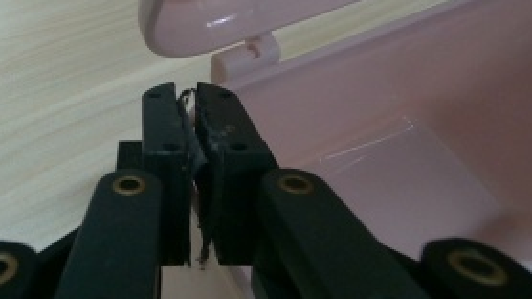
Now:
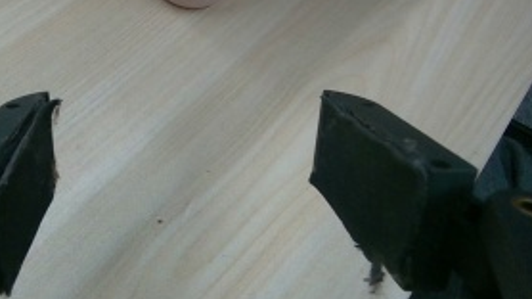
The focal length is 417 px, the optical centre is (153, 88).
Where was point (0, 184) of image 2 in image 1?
on the gripper
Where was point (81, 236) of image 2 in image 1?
out of view
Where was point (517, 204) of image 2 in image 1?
on the gripper
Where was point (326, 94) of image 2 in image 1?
on the gripper
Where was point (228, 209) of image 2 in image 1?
out of view
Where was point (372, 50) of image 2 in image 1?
out of view
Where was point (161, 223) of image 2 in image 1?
out of view
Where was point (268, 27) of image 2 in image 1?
out of view
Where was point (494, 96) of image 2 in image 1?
out of view
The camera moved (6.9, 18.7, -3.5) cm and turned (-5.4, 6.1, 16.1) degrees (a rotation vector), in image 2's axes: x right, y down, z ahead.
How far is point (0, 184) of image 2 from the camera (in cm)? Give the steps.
Same point in image 1: it moves with the camera, so can't triangulate
Estimated depth ≈ 7.0 cm
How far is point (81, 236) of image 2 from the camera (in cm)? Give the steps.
Same point in image 1: out of view, so can't triangulate
Estimated depth ≈ 15.4 cm
